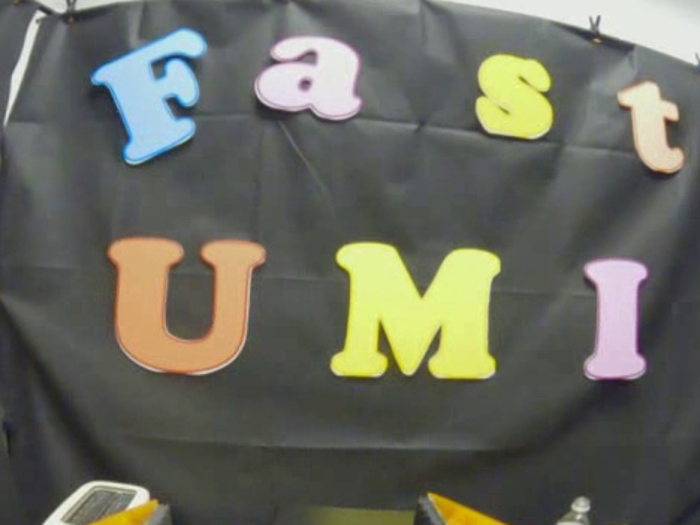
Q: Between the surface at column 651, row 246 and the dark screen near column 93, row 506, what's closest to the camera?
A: That's the dark screen near column 93, row 506.
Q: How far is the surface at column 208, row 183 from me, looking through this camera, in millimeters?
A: I'd say 958 mm.
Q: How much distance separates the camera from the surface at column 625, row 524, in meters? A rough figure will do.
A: Maybe 0.87 m.
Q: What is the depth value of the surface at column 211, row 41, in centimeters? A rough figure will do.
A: 100 cm or so.
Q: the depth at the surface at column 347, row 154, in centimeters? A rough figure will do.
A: 100 cm.
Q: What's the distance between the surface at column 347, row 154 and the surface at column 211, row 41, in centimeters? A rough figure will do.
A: About 47 cm apart.
